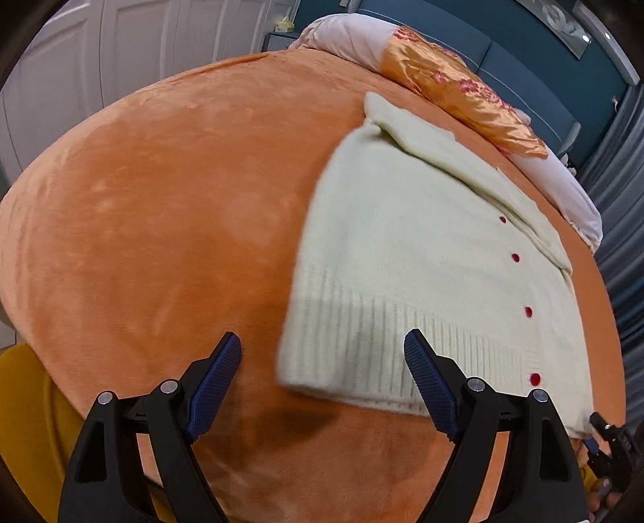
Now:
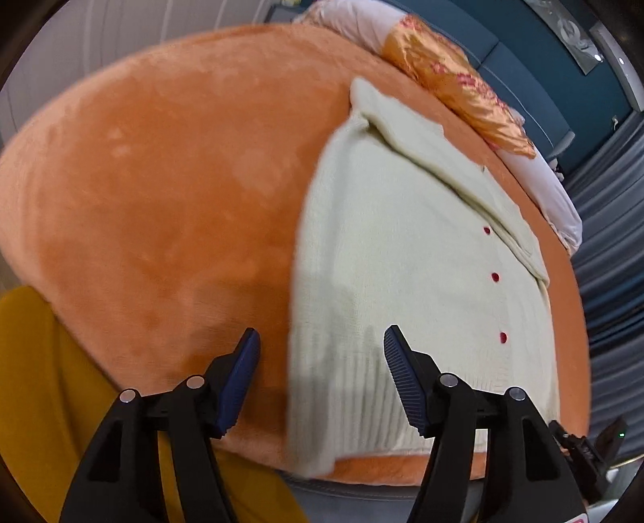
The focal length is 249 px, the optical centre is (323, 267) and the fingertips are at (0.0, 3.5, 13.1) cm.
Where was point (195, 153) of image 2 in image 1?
[181, 200]
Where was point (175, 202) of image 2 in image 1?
[159, 259]
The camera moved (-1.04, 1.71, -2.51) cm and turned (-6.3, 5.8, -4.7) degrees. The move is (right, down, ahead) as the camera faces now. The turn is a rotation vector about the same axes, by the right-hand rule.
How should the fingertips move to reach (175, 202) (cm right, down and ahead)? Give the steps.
In image 1: (159, 259)
Lens distortion: large, but it has little effect on this depth
Without the rotation = (159, 259) rotated by (6.3, -5.8, 4.7) degrees = (120, 214)
Parallax in x = 120 - 175 = -55 px
Pixels from centre = 120 - 323 = -203 px
Depth = (focal length · move right - pixels from centre · move ahead) / parallax = (249 · (-1.04) - (-203) · (-2.51)) / (-55) = (-258.96 - 509.53) / (-55) = -768.49 / (-55) = 14.0 cm
Right of the camera ≈ -9.8 cm
Down from the camera ≈ -4.4 cm
Offset = (right, down, depth) - fingertips = (-9.8, -4.4, 14.0) - (0.0, 3.5, 13.1) = (-9.8, -7.9, 0.9) cm
Would closing now pinch that exact spot? no
